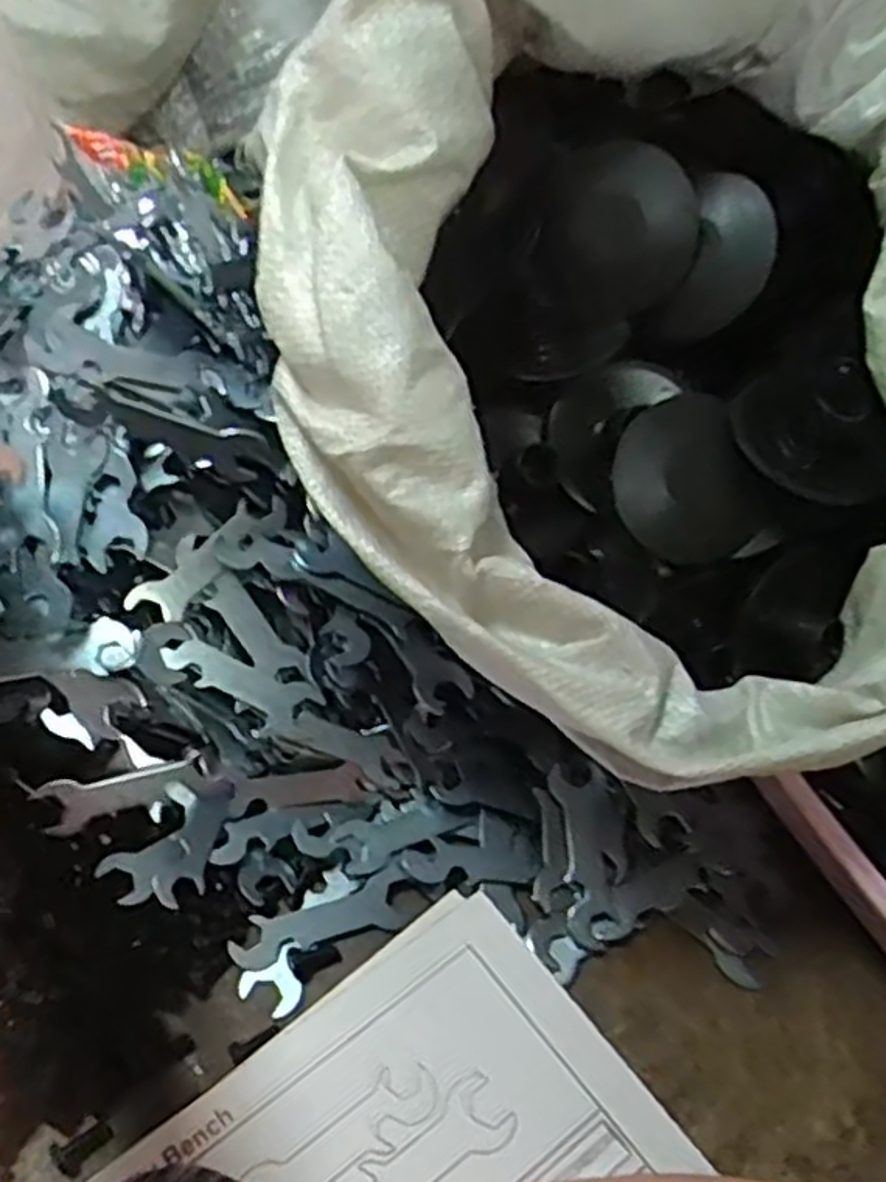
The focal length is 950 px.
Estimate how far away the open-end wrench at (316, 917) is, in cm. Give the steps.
Edge pixels: (229, 948), (404, 878)
Real size parallel to the image plane ≈ 9.4 cm
Apparent size = √((404 - 229)² + (948 - 878)²) = 188 px
Distance = focal length × real size / apparent size = 950 × 9.4 / 188 = 47.5 cm
